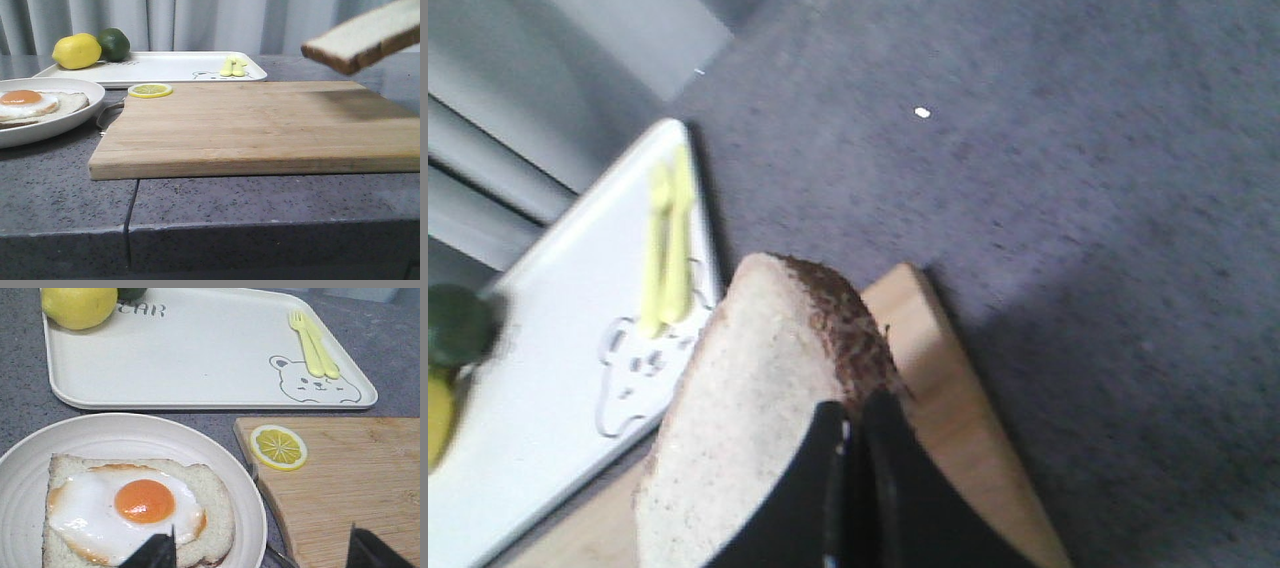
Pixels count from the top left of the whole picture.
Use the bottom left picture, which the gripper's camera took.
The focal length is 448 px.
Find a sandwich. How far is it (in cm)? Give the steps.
Location: (131, 517)
Opposite edges: (44, 522), (234, 522)
Apparent span = 234 - 44 = 190 px
Actual span ≈ 13.2 cm
Distance = focal length × actual span / apparent span = 448 × 13.2 / 190 = 31.1 cm
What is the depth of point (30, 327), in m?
0.473
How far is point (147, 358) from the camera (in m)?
0.493
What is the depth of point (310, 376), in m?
0.571
